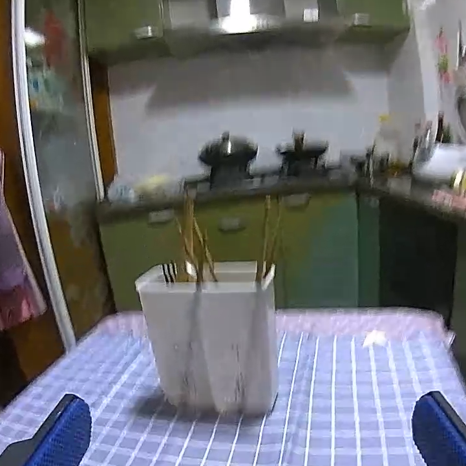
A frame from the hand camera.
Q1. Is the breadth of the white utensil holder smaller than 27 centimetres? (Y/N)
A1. Y.

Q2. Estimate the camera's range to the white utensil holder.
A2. 41.3 centimetres.

